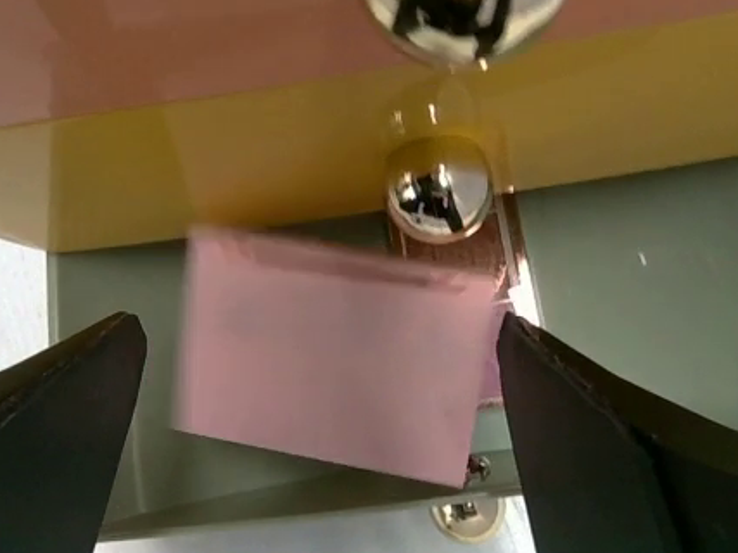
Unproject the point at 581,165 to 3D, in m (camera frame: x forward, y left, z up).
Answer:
(0.165, -0.052, 0.027)

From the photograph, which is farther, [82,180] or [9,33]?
[82,180]

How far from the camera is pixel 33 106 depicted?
0.342 feet

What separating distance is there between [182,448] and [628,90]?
152 mm

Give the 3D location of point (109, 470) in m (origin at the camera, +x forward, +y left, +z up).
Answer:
(0.131, 0.051, -0.038)

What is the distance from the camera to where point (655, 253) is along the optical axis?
21.2cm

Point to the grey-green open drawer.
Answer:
(659, 299)

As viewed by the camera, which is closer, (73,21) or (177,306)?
(73,21)

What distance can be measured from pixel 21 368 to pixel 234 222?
0.260 ft

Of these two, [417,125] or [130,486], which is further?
[130,486]

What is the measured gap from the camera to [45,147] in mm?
119

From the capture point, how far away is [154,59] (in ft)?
0.313

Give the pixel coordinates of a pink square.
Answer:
(313, 372)

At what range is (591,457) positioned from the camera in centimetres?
9.8

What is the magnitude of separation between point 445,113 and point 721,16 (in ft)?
0.152

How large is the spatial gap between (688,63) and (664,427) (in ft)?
0.216

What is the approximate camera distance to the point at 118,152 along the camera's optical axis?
0.125m

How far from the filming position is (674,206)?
209 millimetres

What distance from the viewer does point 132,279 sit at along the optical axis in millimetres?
203
